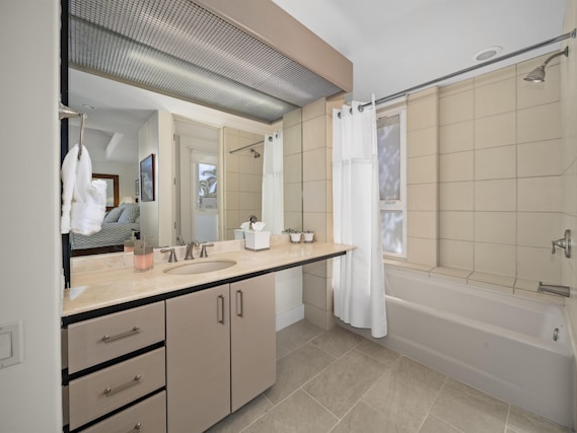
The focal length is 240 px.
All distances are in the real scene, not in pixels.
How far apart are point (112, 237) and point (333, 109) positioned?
6.69ft

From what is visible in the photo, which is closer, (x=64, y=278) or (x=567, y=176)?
(x=64, y=278)

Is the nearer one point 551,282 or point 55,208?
point 55,208

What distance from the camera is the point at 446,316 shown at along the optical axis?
1.65 m

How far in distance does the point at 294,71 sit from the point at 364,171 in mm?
989

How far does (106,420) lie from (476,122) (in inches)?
126

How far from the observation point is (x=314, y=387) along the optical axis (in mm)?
1573

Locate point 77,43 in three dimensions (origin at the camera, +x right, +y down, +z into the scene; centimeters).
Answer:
(-113, -93, 128)

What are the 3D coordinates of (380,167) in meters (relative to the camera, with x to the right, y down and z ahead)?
(1.10, -0.58, 2.82)

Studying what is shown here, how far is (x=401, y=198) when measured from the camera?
8.67 ft

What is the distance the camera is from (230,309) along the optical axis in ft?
4.07

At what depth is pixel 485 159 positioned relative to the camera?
215 centimetres

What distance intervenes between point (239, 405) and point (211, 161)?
5.14ft

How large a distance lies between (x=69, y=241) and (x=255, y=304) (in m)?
0.93

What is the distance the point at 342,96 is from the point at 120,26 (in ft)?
5.44

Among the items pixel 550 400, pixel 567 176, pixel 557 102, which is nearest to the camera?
pixel 550 400

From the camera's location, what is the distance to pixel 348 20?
1523 mm

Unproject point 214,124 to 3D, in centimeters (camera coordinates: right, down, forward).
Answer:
(-57, -71, 185)

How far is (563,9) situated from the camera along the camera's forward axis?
1399mm

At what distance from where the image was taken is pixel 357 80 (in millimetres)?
2240

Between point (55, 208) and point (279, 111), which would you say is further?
point (279, 111)

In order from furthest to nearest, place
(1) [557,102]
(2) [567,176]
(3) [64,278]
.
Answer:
(1) [557,102] → (2) [567,176] → (3) [64,278]

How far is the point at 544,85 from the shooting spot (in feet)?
6.15
